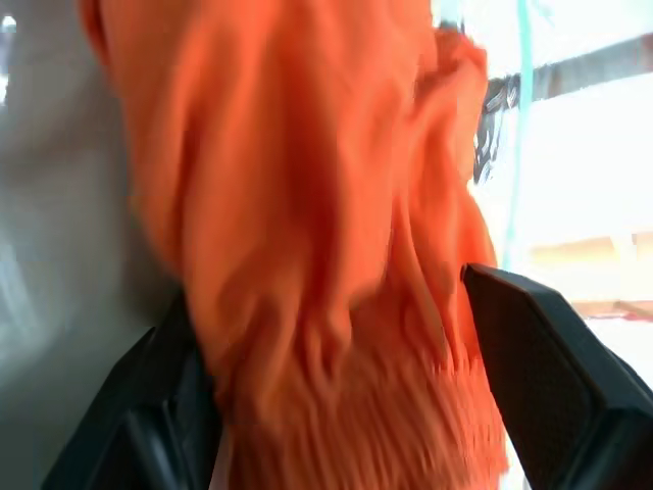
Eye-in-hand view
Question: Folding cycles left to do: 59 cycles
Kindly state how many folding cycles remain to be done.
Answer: 59 cycles

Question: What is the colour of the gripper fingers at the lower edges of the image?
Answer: The gripper fingers are black.

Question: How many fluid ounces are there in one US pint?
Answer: 16 US fluid ounces

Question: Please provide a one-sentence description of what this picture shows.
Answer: The picture shows a close, slightly blurred view of a piece of orange fabric between two dark gripper fingers, with a grey surface on the left and a bright background on the right.

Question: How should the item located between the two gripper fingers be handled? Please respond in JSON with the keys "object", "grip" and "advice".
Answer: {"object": "fabric", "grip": "gentle but secure", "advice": "Gather enough material between the fingers, lift slowly and avoid snagging or pulling the fabric sharply."}

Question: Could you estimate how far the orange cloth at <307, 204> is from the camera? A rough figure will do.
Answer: The camera sees the orange cloth at <307, 204> at a depth of 3 inches.

